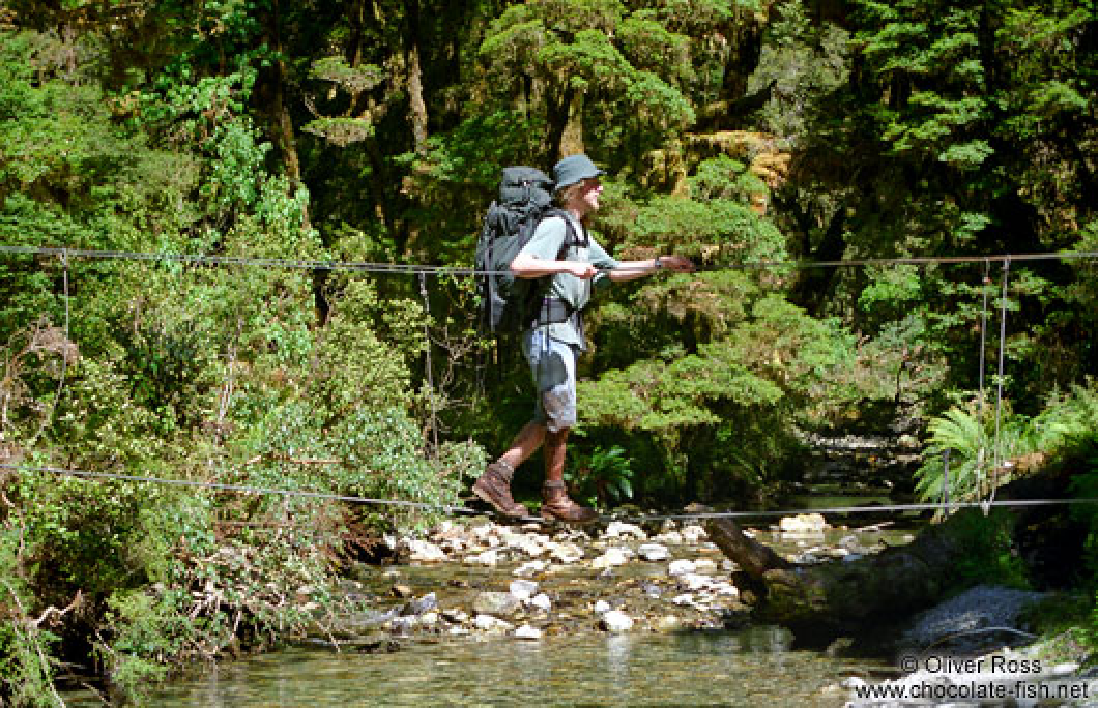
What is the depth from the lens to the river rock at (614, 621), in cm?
1357.4
